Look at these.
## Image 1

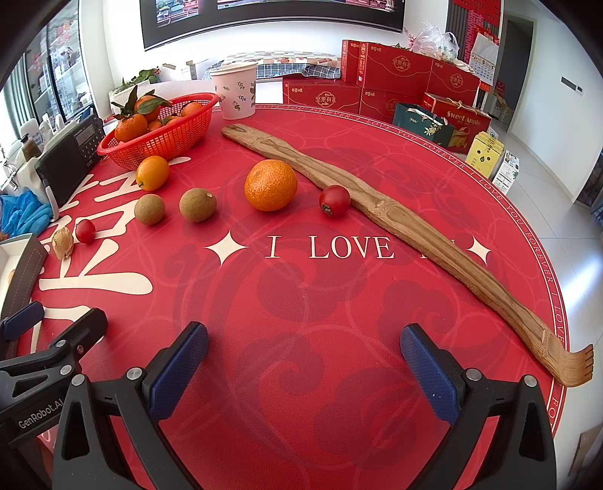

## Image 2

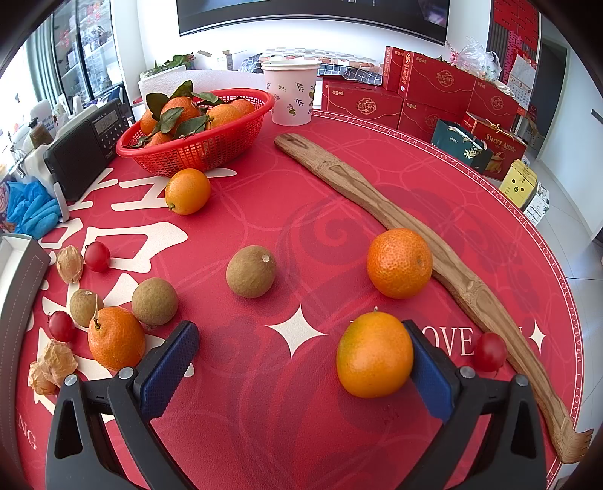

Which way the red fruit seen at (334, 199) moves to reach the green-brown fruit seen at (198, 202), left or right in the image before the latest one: left.
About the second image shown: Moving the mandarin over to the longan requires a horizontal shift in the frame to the right.
